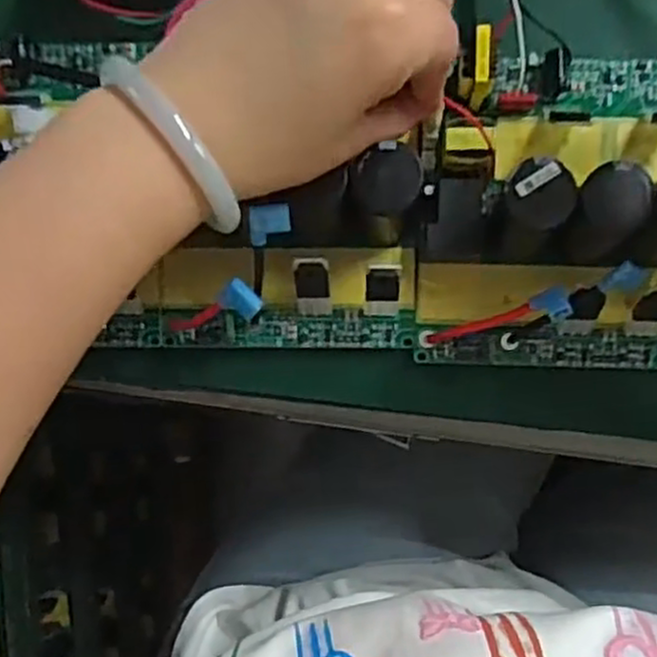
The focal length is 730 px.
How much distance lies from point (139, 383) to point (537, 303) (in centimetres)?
19.7

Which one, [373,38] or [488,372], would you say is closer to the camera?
[373,38]

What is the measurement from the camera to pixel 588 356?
34.8cm

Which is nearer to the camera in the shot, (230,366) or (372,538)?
(230,366)

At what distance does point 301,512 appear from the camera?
561 millimetres

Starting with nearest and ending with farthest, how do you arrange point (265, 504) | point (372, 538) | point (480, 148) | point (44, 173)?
1. point (44, 173)
2. point (480, 148)
3. point (372, 538)
4. point (265, 504)

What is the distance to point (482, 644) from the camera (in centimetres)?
23.4

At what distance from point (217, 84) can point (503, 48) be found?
0.164 meters

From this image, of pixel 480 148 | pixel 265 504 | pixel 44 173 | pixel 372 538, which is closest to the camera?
pixel 44 173

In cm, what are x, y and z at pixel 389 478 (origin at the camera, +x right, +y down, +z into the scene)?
(4.5, 11.2, 51.8)

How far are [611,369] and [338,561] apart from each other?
234 millimetres

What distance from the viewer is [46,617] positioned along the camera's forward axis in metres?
0.640

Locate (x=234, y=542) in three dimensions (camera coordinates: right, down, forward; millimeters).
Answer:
(-74, 171, 552)

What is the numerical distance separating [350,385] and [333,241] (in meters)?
0.070

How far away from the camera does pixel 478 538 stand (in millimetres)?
523

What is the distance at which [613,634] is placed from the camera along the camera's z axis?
0.254 meters

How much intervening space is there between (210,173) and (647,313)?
0.205 m

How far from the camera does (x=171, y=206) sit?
0.851 feet

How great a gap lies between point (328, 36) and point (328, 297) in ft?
0.415

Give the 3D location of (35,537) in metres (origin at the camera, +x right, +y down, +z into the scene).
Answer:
(-0.271, 0.196, 0.651)

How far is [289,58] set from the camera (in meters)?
0.253

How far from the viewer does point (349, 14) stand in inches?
9.85
